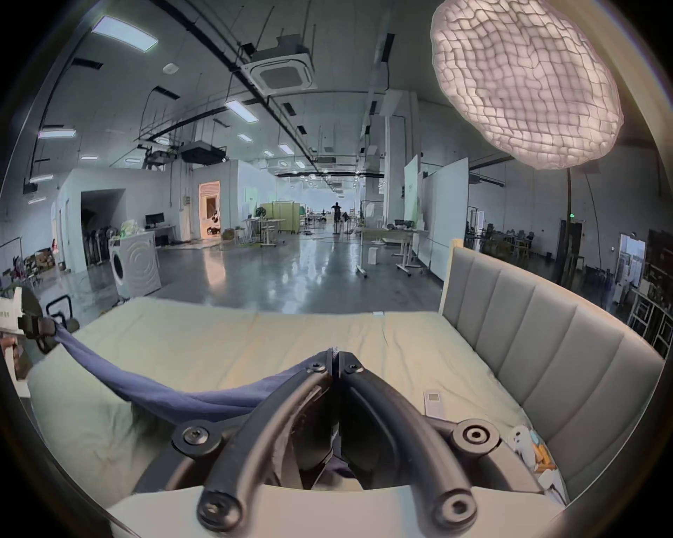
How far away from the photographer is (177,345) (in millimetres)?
590

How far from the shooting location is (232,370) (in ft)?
1.749

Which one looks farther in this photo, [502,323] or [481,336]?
[481,336]

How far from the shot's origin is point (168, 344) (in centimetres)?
57.9

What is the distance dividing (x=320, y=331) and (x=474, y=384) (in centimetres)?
61.2

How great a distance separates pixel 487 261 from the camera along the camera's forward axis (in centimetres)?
59.2

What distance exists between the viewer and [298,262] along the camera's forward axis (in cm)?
383.8

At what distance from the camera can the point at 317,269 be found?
133.65 inches

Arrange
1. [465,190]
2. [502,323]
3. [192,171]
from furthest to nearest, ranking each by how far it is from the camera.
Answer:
[192,171] → [465,190] → [502,323]

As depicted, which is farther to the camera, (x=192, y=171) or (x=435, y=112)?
(x=192, y=171)

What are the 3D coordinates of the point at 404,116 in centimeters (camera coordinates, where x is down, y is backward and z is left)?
(-467.2, -466.6, -207.0)

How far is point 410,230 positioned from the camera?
3067 mm

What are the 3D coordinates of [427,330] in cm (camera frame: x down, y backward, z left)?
(26.4, -78.1, -39.3)

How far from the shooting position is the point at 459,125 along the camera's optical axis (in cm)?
505.2

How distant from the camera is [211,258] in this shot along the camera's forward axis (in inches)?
158.07

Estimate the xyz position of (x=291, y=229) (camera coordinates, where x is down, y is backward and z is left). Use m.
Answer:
(-1.371, -6.610, 1.562)

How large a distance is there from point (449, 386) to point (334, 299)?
185.9cm

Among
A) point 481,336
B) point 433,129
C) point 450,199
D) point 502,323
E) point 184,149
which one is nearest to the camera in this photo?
point 502,323

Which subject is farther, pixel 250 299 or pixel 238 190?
pixel 238 190

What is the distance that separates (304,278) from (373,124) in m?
5.931

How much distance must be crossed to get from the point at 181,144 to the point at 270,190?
398.8 centimetres

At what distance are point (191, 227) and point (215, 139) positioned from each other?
11.124ft

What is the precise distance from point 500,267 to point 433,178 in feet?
10.456
